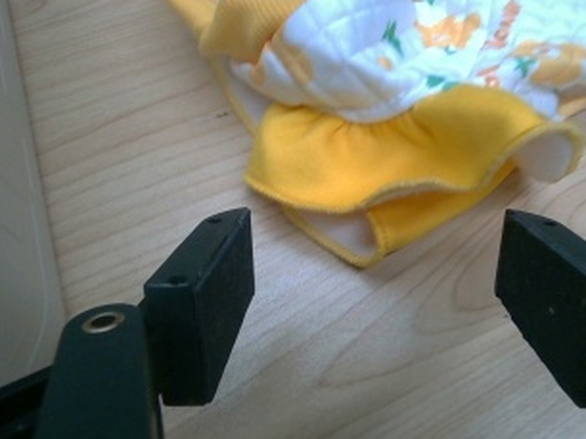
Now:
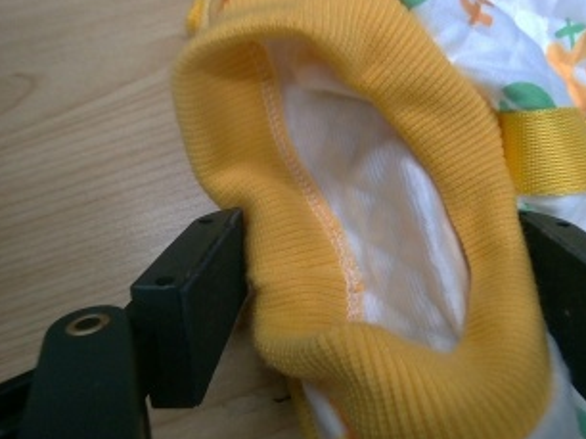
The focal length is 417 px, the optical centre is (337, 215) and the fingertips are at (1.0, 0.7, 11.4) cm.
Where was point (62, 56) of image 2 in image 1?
out of view
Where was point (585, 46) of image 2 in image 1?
out of view
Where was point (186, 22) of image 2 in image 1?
out of view
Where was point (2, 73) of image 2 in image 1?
out of view
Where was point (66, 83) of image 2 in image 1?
[67, 0]
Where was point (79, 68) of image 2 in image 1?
out of view
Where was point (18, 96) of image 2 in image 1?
[35, 8]
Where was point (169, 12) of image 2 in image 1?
out of view
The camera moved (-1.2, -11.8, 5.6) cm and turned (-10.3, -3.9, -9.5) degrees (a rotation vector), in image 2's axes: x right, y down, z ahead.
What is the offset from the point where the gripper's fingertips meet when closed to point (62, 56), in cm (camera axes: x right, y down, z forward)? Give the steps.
Same point in image 1: out of view, so can't triangulate
Depth by eye ≈ 13.3 cm
Right of the camera = (x - centre x) × depth / focal length = (62 - 337) × 13.3 / 417 = -8.8 cm
Down from the camera = (y - centre y) × depth / focal length = (56 - 215) × 13.3 / 417 = -5.1 cm
Offset = (right, down, depth) - fingertips = (-8.8, -5.1, 13.3) - (1.0, 0.7, 11.4) = (-9.8, -5.8, 1.9) cm
Between the fingers? no
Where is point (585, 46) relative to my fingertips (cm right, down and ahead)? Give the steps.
Same point in image 1: out of view, so can't triangulate
Depth by eye ≈ 11.9 cm
Right of the camera = (x - centre x) × depth / focal length = (585 - 337) × 11.9 / 417 = 7.1 cm
Down from the camera = (y - centre y) × depth / focal length = (46 - 215) × 11.9 / 417 = -4.8 cm
Offset = (right, down, depth) - fingertips = (7.1, -4.8, 11.9) - (1.0, 0.7, 11.4) = (6.1, -5.5, 0.5) cm
Between the fingers? no
